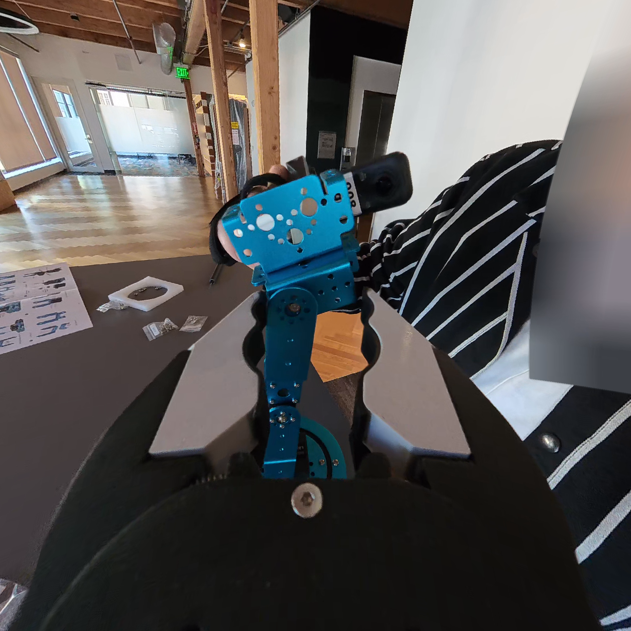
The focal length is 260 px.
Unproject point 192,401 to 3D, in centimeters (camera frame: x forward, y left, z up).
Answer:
(7.4, 3.5, -2.4)

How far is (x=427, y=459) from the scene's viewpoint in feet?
0.20

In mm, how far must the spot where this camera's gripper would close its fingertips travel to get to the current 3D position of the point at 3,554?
403

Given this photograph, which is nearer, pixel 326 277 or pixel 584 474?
pixel 326 277

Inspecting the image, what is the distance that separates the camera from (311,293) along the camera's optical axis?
13.1cm

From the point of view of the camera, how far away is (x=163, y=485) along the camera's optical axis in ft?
0.18

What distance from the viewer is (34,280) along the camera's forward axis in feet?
2.25

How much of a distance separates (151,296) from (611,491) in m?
0.80

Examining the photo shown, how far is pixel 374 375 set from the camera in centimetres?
8.2

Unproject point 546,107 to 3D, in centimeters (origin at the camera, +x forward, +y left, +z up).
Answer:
(168.1, -146.8, 132.2)

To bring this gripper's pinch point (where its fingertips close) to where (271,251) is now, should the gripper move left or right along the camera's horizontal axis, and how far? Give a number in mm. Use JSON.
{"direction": "left", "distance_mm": 21}

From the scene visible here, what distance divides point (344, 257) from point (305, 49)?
5750 millimetres

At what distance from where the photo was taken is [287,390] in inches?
6.19

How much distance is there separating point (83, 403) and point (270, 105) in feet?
8.79

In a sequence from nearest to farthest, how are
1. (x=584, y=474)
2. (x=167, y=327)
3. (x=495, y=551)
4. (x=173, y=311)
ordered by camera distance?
1. (x=495, y=551)
2. (x=584, y=474)
3. (x=167, y=327)
4. (x=173, y=311)

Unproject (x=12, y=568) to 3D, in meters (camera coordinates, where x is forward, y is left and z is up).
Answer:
(0.249, 0.285, -0.238)

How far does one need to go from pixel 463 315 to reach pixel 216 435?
307 mm

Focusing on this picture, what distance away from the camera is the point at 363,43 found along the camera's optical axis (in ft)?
13.98

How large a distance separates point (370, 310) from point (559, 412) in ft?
0.74

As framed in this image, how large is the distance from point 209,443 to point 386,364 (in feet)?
0.18

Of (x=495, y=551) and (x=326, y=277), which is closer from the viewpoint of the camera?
(x=495, y=551)

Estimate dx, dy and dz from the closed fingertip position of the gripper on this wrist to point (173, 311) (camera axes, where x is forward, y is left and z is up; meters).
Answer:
(0.461, 0.330, -0.005)

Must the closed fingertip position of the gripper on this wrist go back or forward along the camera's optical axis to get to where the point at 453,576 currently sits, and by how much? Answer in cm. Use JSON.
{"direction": "back", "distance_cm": 11.2}

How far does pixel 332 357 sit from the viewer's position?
2.09 m

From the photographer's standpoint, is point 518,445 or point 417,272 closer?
point 518,445

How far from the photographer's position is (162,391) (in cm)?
7.7

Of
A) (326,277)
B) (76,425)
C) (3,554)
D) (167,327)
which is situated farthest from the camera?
(167,327)
